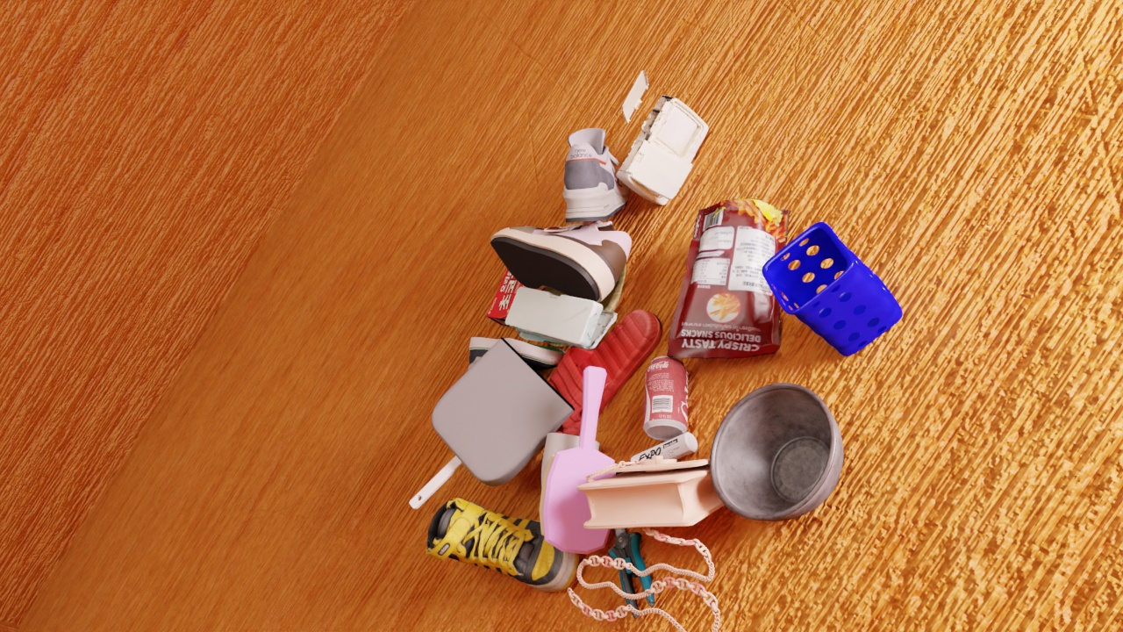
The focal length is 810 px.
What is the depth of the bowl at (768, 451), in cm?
82.9
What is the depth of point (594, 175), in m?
1.173
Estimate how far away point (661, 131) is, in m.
1.123
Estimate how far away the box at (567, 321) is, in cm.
117.9
